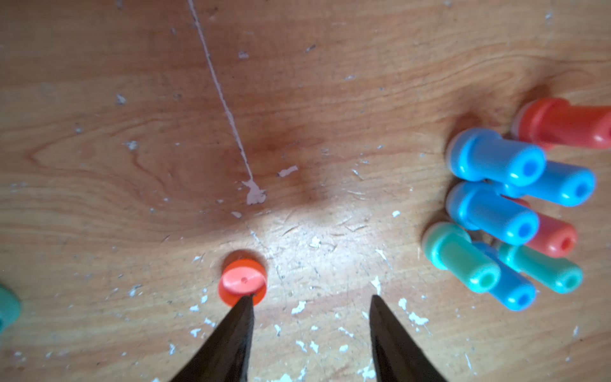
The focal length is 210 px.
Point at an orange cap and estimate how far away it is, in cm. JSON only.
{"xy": [245, 275], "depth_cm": 11.9}
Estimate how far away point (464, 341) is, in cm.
17.0
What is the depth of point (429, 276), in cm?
14.5
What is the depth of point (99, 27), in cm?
8.3
